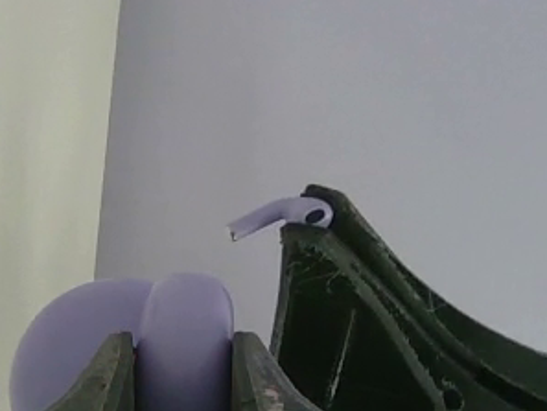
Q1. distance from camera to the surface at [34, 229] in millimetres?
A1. 520 millimetres

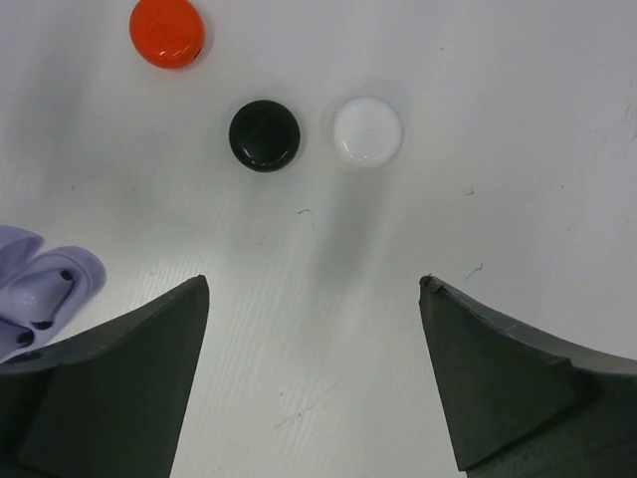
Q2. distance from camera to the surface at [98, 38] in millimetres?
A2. 272 millimetres

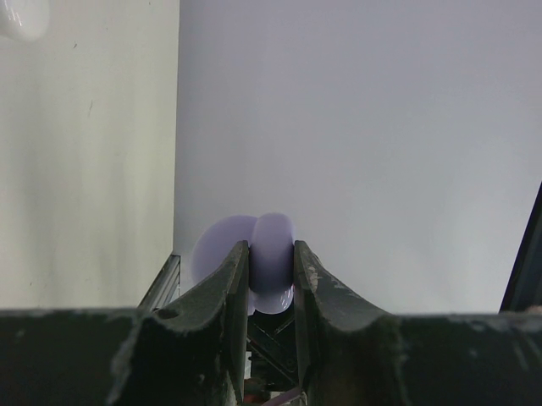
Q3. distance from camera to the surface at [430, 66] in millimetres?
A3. 745 millimetres

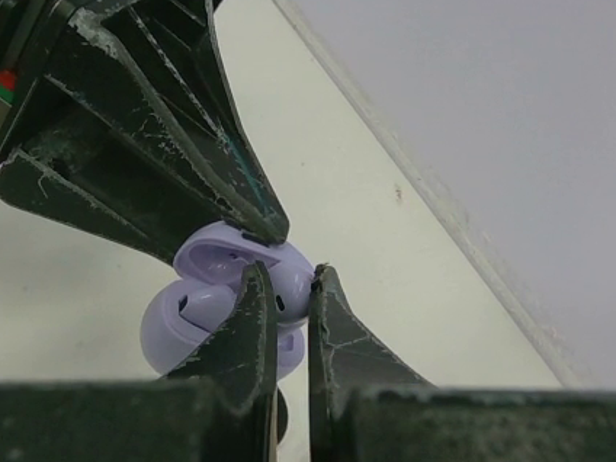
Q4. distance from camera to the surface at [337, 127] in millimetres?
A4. 602 millimetres

